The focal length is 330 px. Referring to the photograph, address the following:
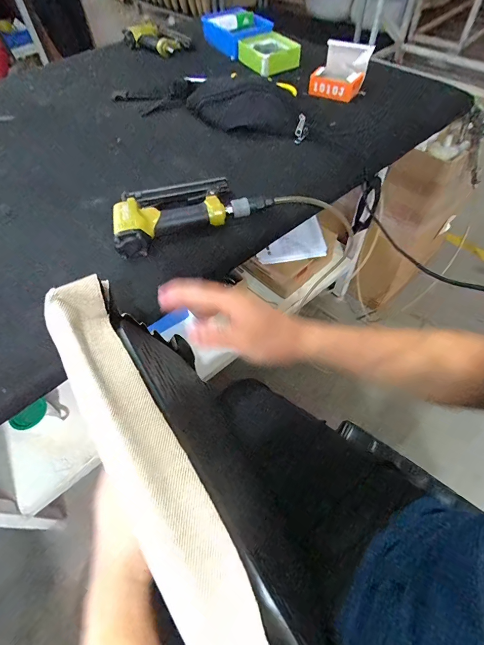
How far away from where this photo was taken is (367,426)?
3.549ft

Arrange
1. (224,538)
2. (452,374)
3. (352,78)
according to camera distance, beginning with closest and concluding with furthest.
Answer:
1. (224,538)
2. (452,374)
3. (352,78)

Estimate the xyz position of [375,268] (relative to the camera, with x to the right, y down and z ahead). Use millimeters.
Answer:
(460, -185, 1135)

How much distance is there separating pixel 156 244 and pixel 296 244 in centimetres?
64.6

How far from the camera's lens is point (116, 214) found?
1.671 ft

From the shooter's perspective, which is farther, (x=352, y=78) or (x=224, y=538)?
(x=352, y=78)

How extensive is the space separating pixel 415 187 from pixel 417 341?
80.0cm

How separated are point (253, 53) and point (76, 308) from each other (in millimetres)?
910

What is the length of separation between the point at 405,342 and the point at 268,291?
73.1 centimetres

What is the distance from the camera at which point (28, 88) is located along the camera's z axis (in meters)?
0.85

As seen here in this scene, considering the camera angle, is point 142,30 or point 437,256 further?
point 437,256

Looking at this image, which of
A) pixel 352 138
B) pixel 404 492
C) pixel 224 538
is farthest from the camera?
pixel 352 138

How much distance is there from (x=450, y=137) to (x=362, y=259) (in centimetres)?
39.3

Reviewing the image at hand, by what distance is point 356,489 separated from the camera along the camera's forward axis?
488 mm

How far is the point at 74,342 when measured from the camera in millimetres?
256

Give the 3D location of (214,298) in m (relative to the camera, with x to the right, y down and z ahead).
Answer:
(-0.029, -0.026, 0.352)

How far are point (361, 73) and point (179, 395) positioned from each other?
0.79 m

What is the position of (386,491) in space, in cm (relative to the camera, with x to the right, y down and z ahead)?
(21.4, 25.1, 49.0)

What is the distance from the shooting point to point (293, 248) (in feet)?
3.48

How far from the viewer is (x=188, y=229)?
51.6 centimetres

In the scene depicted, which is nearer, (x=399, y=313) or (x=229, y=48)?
(x=229, y=48)

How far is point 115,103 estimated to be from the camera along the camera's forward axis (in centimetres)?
80.3

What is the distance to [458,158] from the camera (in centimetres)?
84.4
